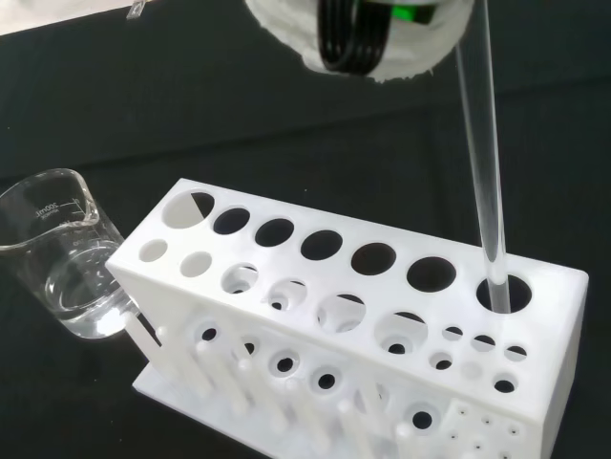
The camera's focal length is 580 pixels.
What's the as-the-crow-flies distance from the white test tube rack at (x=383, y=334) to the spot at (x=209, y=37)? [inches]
About 20.2 in apart.
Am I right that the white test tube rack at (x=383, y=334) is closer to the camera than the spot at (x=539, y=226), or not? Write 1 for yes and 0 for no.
1
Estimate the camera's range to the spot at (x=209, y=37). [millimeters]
The depth is 671 mm.
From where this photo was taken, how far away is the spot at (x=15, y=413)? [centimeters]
About 37.6 cm.
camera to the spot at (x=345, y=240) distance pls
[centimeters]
Maybe 28.7 cm.
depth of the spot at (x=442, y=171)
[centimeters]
It's 43.4 cm away.
